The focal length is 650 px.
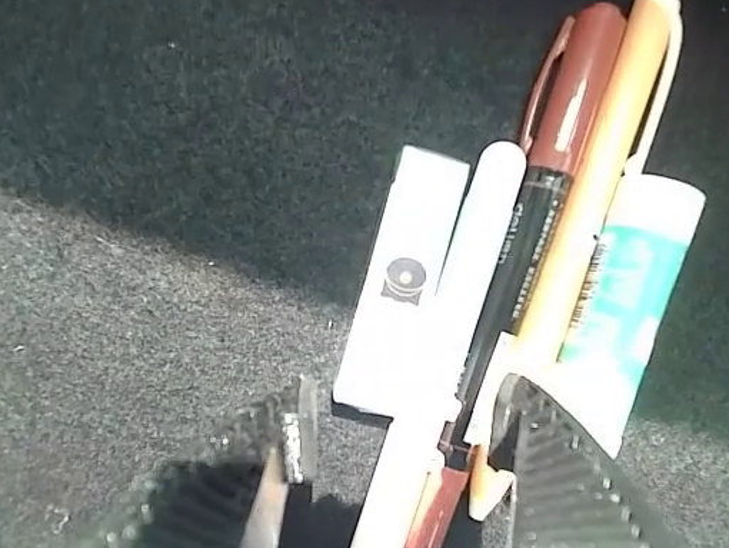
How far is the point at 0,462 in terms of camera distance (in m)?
0.166

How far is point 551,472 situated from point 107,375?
0.375 feet

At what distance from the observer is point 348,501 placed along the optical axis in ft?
0.561

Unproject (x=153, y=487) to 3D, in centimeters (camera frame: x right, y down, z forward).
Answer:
(-3.1, 3.1, 9.4)

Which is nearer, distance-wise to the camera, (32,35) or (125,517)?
(125,517)

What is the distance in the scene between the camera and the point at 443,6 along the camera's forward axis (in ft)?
0.549

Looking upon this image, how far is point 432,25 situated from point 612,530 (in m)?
0.126

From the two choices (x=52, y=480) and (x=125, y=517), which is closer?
(x=125, y=517)

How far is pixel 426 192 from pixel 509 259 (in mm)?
27

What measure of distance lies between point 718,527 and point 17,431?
0.611 ft

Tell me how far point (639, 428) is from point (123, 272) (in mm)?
140

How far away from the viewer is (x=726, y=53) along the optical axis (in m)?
0.173

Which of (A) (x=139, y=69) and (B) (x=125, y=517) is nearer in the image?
(B) (x=125, y=517)

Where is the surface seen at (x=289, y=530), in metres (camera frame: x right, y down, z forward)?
(-0.020, 0.068, 0.171)

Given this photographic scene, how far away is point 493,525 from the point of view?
172mm

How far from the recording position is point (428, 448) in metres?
0.162

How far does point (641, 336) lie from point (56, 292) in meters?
0.144

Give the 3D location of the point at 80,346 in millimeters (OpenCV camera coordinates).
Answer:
(-73, 19, 165)

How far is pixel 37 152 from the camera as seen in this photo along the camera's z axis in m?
0.162

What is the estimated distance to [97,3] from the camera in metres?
0.163

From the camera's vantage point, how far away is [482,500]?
163 millimetres
